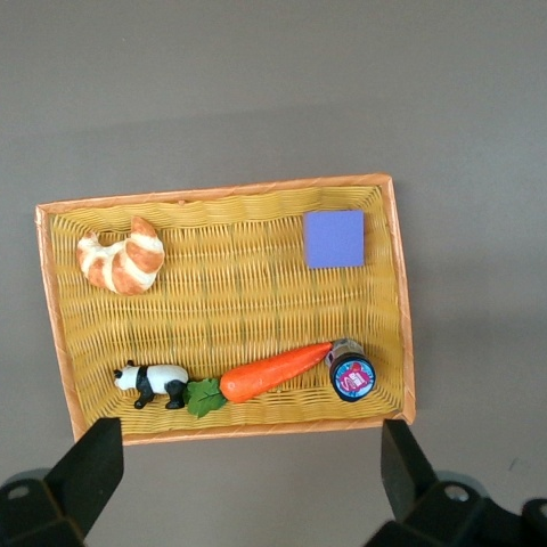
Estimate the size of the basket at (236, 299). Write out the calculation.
Physical size ≈ 39.7 cm
Opposite edges: (53, 328), (407, 296)
Size in pixels = √((407 - 53)² + (328 - 296)²) = 355 px
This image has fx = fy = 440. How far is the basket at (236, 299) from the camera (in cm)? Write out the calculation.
Depth = focal length · physical size / size in pixels = 440 · 39.7 / 355 = 49.2 cm
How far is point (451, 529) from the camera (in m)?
0.09
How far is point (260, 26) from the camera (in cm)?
52.0
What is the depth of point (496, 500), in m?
0.57
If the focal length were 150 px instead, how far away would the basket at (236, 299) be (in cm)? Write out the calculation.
Depth = focal length · physical size / size in pixels = 150 · 39.7 / 355 = 16.8 cm
